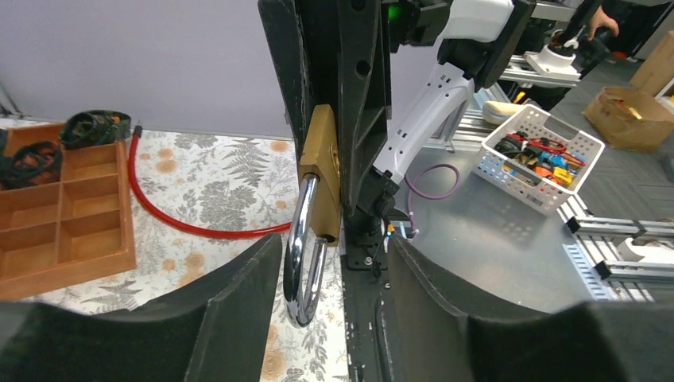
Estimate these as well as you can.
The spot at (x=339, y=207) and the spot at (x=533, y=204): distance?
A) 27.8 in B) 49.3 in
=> A) 27.8 in
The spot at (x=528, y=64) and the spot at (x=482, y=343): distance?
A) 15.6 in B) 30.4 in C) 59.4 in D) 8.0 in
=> C) 59.4 in
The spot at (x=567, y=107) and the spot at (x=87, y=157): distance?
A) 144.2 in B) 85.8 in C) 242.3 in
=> A) 144.2 in
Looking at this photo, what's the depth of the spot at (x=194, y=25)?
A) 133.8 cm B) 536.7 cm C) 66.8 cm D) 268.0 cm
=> C) 66.8 cm
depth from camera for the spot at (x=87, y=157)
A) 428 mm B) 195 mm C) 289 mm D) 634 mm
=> D) 634 mm
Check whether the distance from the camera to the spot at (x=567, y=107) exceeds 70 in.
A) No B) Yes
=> B) Yes
